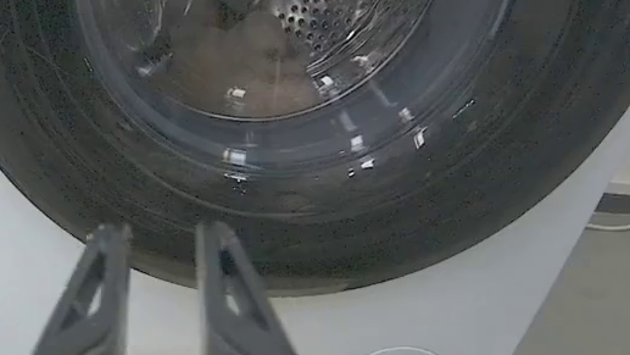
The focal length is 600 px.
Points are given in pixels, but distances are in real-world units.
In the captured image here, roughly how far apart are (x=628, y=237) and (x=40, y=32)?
1170 millimetres

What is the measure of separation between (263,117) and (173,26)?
0.361 ft

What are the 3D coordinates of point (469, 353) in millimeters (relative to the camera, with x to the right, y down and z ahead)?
(155, 181, 653)

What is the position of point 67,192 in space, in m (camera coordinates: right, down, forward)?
(-0.189, 0.011, 0.433)

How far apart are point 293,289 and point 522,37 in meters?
0.254

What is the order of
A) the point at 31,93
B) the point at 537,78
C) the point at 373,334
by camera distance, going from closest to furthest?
the point at 31,93
the point at 537,78
the point at 373,334

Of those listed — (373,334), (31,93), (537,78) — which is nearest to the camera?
(31,93)

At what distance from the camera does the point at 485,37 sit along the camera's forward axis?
1.559 ft

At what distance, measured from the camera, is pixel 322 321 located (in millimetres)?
594

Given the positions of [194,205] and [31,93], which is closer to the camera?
[31,93]

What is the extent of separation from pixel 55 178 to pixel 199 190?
0.113 m

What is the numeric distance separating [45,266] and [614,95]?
46.5cm

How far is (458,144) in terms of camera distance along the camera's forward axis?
48.0cm

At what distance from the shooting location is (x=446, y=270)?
23.10 inches

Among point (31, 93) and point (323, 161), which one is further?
point (323, 161)

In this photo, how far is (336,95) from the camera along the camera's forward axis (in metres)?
0.519

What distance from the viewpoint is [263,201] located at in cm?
48.0

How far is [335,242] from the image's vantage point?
1.621 feet

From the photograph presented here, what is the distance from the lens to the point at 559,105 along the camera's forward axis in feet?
1.518

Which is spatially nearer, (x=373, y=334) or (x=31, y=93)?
(x=31, y=93)

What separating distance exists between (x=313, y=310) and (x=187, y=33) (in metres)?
0.288

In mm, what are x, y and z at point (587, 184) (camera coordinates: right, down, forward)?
(225, 8, 564)

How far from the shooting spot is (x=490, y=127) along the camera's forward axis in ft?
1.546
